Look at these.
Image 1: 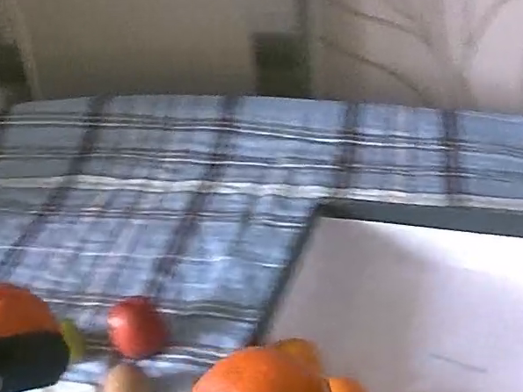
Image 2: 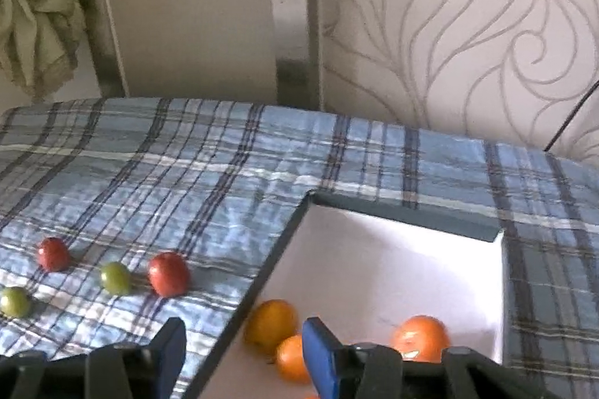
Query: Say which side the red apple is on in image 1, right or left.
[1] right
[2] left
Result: [2] left
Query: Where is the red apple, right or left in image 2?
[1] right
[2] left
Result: [2] left
